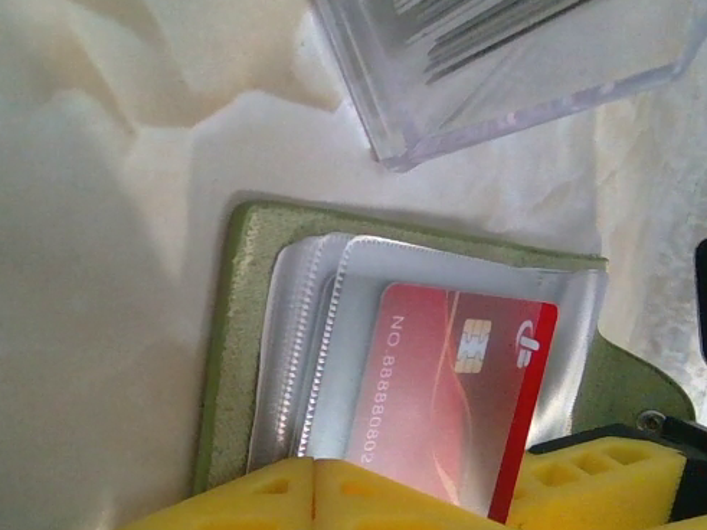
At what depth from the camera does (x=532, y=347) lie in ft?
0.410

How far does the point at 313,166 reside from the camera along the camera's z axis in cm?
8.9

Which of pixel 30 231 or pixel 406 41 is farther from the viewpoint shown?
pixel 406 41

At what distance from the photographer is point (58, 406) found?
0.065m

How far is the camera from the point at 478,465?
0.398 ft

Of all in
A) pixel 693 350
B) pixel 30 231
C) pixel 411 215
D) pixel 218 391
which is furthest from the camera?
pixel 693 350

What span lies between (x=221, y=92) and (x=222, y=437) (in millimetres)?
49

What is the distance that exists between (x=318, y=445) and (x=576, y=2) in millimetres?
71

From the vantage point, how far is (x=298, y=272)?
8.5cm

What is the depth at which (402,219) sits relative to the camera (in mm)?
109

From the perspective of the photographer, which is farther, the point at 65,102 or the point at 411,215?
the point at 411,215

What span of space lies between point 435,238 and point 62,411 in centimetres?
7.5

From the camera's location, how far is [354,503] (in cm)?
7.4

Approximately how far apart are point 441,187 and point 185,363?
0.210ft

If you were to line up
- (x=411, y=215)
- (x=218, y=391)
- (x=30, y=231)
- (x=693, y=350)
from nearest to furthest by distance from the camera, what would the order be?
(x=30, y=231) → (x=218, y=391) → (x=411, y=215) → (x=693, y=350)

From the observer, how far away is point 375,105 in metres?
0.093

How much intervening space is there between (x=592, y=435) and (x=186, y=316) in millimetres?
139

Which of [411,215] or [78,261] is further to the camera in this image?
[411,215]

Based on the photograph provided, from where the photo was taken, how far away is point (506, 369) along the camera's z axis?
4.73 inches

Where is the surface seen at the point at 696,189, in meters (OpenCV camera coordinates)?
(0.160, -0.035, 0.276)

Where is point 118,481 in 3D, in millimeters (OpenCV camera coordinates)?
(-32, 29, 73)

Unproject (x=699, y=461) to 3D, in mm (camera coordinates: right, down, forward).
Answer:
(92, 52, 156)
